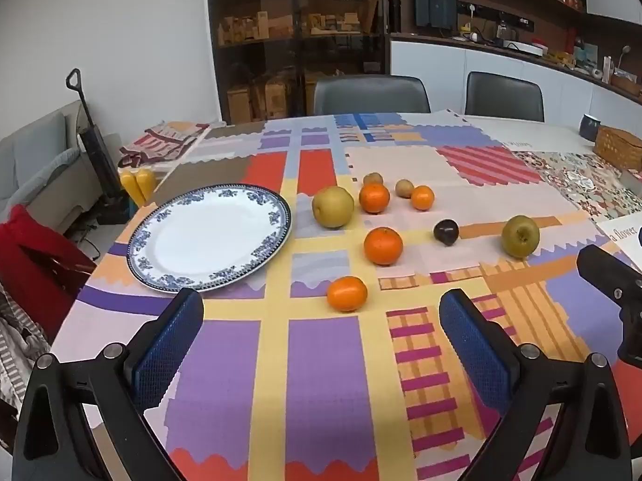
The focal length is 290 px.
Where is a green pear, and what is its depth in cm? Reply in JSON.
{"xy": [519, 236], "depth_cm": 25.9}
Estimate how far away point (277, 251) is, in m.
0.292
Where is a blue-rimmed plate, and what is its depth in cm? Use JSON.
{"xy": [213, 236], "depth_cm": 33.3}
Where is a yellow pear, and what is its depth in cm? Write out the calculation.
Location: (333, 206)
Endpoints: (312, 213), (354, 202)
Size in pixels = √((354 - 312)² + (213 - 202)²) = 43 px
Actual size ≈ 5.0 cm
Depth = focal length · actual size / size in pixels = 290 · 5.0 / 43 = 33.7 cm
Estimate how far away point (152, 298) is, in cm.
25.3
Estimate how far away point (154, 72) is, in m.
1.402
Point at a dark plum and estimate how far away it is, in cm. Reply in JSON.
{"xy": [446, 232], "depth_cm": 29.6}
